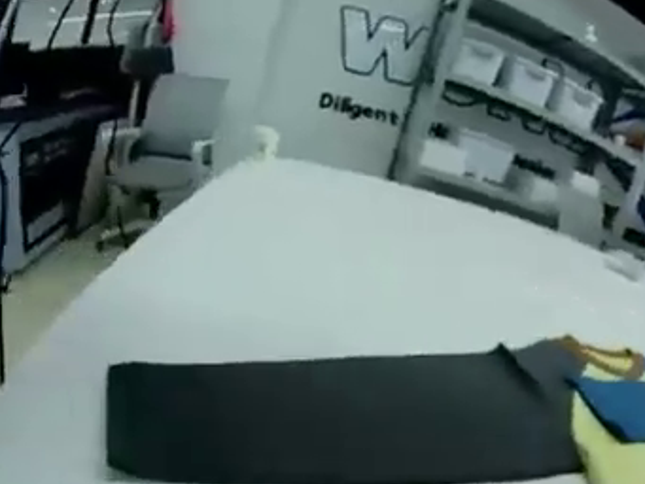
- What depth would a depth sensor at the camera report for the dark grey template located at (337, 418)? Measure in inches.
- 8.9 inches.
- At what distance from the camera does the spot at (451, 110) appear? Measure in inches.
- About 101.4 inches from the camera.
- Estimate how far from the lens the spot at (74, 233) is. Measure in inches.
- About 82.2 inches from the camera.
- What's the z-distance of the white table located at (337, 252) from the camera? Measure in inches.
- About 19.3 inches.
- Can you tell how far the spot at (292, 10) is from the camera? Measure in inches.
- I'd say 92.2 inches.
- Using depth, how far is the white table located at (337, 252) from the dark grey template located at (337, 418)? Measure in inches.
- Around 11.0 inches, point to point.
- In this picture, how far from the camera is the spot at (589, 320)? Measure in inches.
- I'd say 19.0 inches.
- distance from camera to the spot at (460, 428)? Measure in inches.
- Maybe 9.3 inches.
